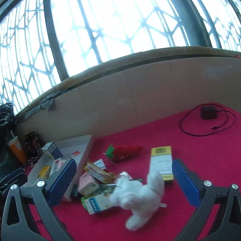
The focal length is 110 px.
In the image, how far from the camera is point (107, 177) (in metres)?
0.248

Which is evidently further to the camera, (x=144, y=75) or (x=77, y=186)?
(x=144, y=75)

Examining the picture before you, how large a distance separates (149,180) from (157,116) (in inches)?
14.01

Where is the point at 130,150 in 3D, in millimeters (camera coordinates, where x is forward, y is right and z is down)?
(325, 30, 87)

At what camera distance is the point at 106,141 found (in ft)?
1.572

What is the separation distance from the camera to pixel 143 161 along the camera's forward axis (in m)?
0.309

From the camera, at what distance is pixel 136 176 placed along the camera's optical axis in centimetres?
26.6

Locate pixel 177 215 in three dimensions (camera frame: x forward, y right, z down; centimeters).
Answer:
(13.6, 10.5, 17.6)

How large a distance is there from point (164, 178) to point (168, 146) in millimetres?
109

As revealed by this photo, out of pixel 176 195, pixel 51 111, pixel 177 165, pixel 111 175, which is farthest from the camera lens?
pixel 51 111

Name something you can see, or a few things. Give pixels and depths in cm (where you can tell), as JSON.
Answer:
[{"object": "orange cup", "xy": [16, 148]}, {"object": "yellow-white box", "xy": [161, 165], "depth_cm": 24.5}, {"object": "white plush", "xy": [140, 196], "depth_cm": 15.3}]

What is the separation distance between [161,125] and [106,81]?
0.935 feet

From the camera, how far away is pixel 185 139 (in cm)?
32.1

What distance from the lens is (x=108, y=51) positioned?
1.896 ft

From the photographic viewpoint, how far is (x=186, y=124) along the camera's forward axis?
1.265ft

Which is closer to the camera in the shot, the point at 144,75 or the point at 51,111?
the point at 144,75

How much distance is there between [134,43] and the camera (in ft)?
1.843

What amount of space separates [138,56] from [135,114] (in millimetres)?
256
